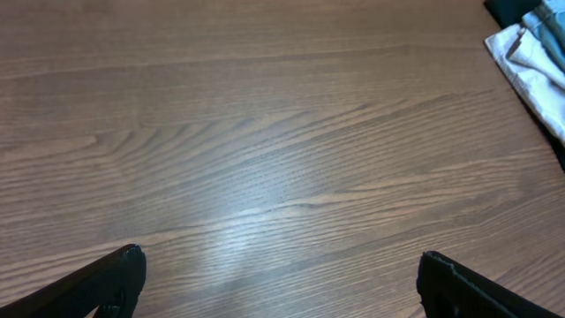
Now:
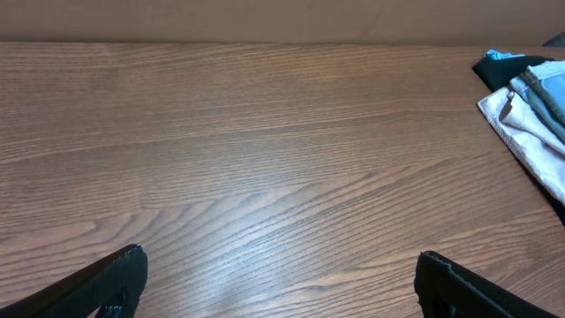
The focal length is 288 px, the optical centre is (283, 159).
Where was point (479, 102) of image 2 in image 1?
[487, 39]
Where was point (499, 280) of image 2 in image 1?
[485, 210]
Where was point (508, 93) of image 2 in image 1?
[519, 29]
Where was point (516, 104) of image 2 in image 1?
[526, 41]
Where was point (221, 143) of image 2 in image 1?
[216, 69]
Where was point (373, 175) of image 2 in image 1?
[369, 106]
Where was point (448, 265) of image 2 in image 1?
on the gripper
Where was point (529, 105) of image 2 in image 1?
[540, 42]
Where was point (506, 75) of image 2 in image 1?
[519, 10]
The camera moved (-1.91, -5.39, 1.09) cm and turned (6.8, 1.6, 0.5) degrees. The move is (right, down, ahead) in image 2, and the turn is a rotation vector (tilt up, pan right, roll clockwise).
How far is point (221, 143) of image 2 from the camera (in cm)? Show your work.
In image 1: (216, 69)
Lens distortion: small
Without the rotation = (216, 69) rotated by (-6.8, -1.6, -0.5) degrees = (209, 105)
Parallax in y = 105 - 143 = -38 px
Pixels from centre = 105 - 159 = -54 px
Depth = (focal length * move down - pixels from centre * move ahead) / parallax = (288 * (-5.39) - (-54) * 1.09) / (-38) = (-1552.32 - (-58.86)) / (-38) = -1493.46 / (-38) = 39.3 cm
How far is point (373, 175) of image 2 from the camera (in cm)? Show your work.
In image 1: (369, 106)
Lens distortion: small
Without the rotation = (369, 106) rotated by (-6.8, -1.6, -0.5) degrees = (359, 140)
Parallax in y = 140 - 175 = -35 px
Pixels from centre = 140 - 159 = -19 px
Depth = (focal length * move down - pixels from centre * move ahead) / parallax = (288 * (-5.39) - (-19) * 1.09) / (-35) = (-1552.32 - (-20.71)) / (-35) = -1531.61 / (-35) = 43.8 cm
